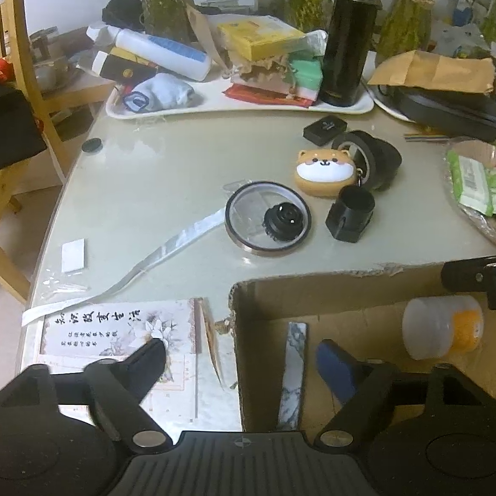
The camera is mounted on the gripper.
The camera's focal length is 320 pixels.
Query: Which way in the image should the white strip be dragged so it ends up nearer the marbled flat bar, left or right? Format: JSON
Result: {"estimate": "right"}
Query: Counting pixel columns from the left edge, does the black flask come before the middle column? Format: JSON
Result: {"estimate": "no"}
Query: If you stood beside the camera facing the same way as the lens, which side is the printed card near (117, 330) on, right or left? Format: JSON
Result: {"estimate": "left"}
